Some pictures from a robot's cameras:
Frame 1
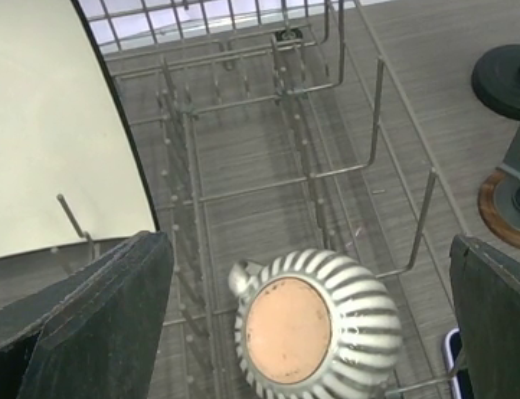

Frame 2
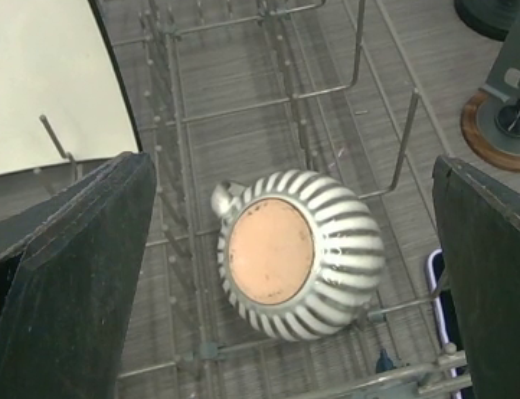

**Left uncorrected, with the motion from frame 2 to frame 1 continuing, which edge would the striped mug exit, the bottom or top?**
Bottom.

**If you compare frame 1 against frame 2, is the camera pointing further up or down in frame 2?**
Down.

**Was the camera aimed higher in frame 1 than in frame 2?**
Yes.

